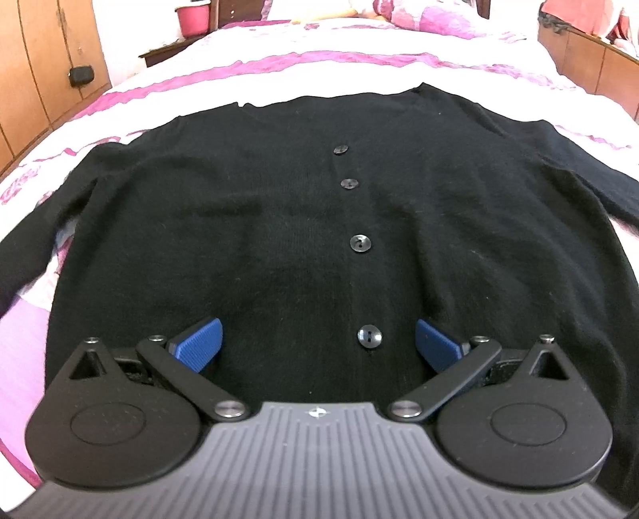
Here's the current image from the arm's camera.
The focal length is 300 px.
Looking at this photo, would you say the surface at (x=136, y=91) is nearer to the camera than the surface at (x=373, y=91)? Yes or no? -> no
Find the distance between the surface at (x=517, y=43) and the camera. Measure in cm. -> 59.9
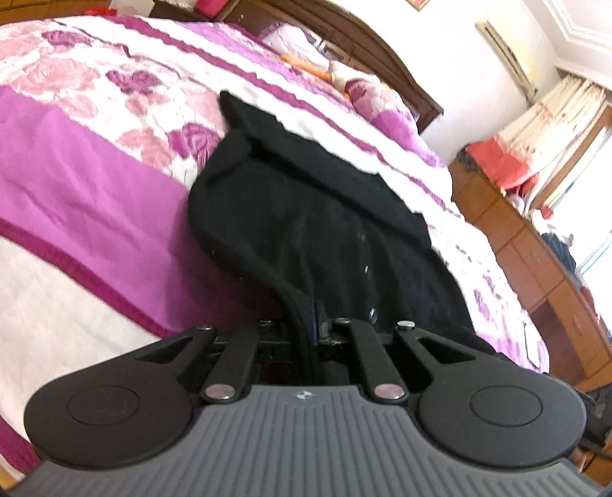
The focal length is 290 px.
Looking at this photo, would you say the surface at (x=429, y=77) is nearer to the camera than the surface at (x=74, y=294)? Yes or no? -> no
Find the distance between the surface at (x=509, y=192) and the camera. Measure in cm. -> 194.6
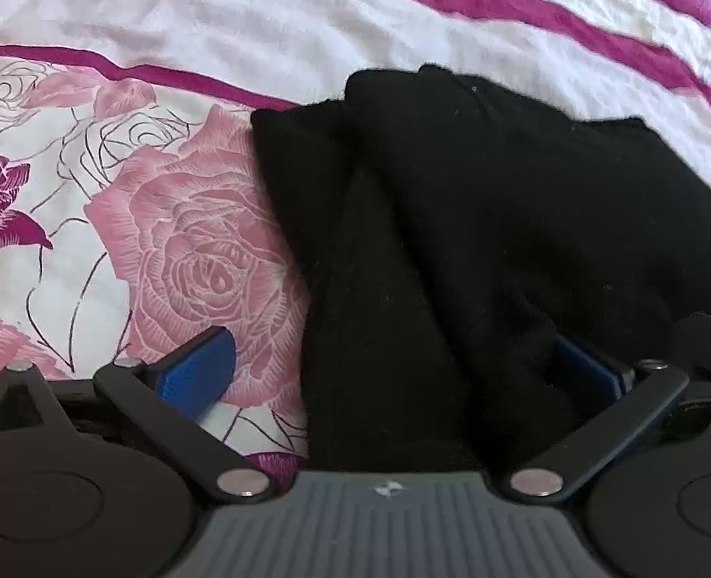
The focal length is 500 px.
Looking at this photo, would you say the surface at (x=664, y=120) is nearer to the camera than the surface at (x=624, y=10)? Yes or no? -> yes
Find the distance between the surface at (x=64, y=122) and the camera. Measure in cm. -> 17.7
